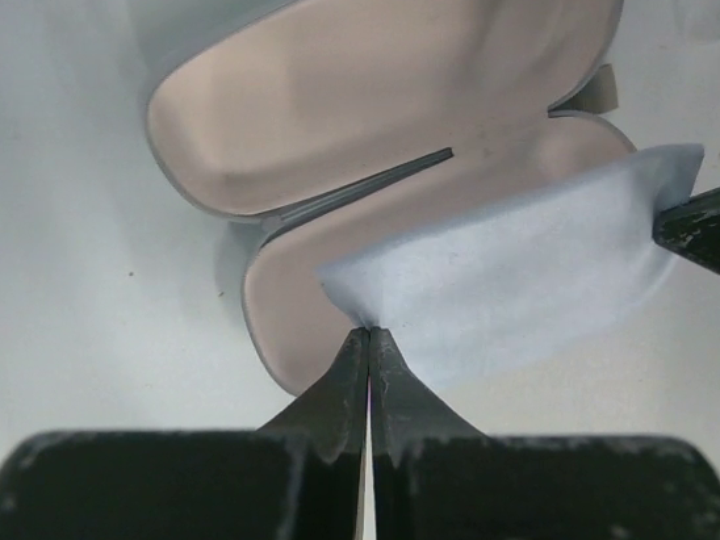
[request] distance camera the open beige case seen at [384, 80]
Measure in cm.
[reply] 20.9 cm
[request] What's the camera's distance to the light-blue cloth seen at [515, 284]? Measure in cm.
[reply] 16.1 cm
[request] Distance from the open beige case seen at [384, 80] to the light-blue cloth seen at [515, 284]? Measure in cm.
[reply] 10.3 cm
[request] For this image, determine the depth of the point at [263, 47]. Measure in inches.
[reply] 7.6 in
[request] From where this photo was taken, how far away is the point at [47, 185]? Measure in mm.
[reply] 209 mm
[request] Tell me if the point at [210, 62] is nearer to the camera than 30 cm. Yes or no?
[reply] yes
